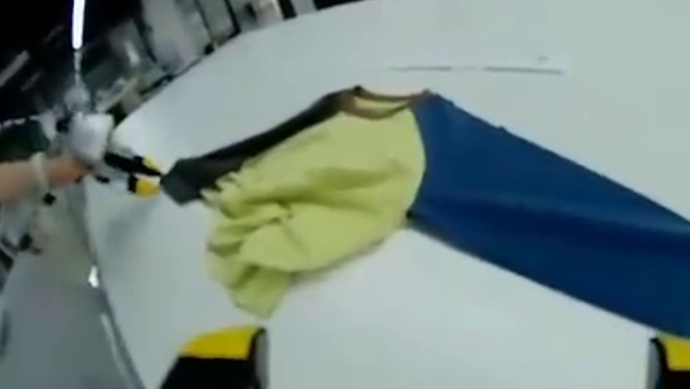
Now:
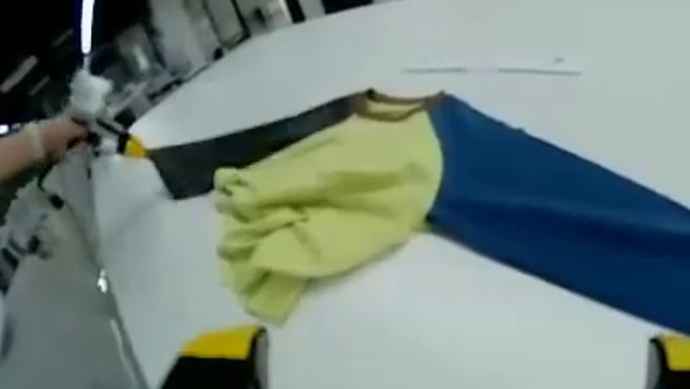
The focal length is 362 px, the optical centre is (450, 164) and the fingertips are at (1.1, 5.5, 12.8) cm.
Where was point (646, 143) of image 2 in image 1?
[626, 142]
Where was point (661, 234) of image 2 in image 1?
[639, 232]
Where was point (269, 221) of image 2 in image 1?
[256, 216]
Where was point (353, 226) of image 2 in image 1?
[337, 222]
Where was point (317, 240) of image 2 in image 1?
[302, 235]
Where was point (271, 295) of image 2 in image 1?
[258, 289]
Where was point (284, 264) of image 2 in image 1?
[270, 258]
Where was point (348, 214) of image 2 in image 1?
[332, 210]
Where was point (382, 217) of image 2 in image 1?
[366, 213]
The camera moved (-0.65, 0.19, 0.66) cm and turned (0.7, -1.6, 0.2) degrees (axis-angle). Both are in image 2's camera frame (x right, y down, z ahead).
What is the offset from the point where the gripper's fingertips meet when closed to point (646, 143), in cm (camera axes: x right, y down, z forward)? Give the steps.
Match in image 1: (626, 142)
Lens distortion: too large to triangulate
Depth by eye: about 30.4 cm
Right of the camera: about 18.3 cm
Down from the camera: about -1.9 cm
From the fingertips = (right, down, depth) - fingertips = (18.3, -1.9, 30.4) - (1.1, 5.5, 12.8) = (17.2, -7.4, 17.6) cm
Would closing now pinch that exact spot? no
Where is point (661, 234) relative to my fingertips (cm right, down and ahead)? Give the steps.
Match in image 1: (639, 232)
Lens distortion: too large to triangulate
Depth by eye: about 21.7 cm
Right of the camera: about 14.6 cm
Down from the camera: about 4.9 cm
From the fingertips = (right, down, depth) - fingertips = (14.6, 4.9, 21.7) - (1.1, 5.5, 12.8) = (13.5, -0.6, 8.9) cm
Would closing now pinch that exact spot? no
